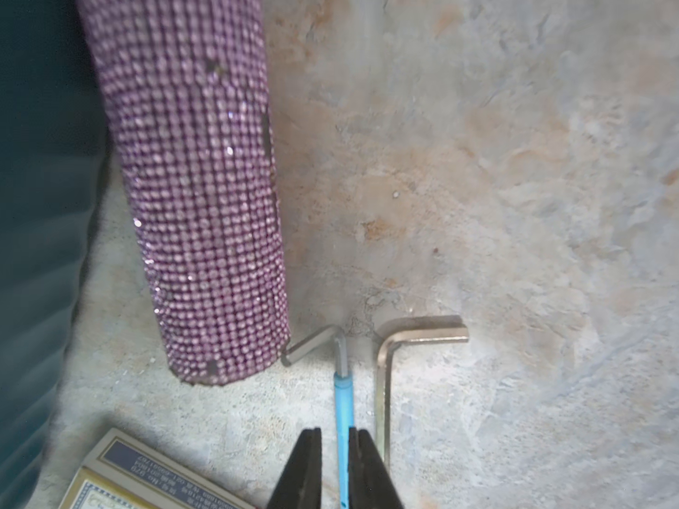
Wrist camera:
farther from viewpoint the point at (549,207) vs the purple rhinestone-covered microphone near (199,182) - The point at (549,207)
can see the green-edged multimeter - No
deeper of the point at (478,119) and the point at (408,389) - The point at (408,389)
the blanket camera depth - Not in the image
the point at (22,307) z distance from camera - 0.082 m
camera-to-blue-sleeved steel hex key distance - 0.119 m
